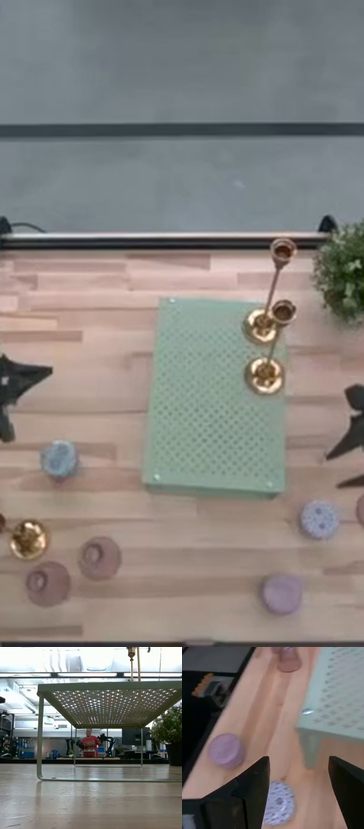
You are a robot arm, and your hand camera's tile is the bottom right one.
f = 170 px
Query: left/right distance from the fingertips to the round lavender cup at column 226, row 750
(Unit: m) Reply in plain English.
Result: It comes to 0.117 m left.
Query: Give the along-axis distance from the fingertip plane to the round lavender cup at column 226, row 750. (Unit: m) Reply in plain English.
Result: Approx. 0.168 m.
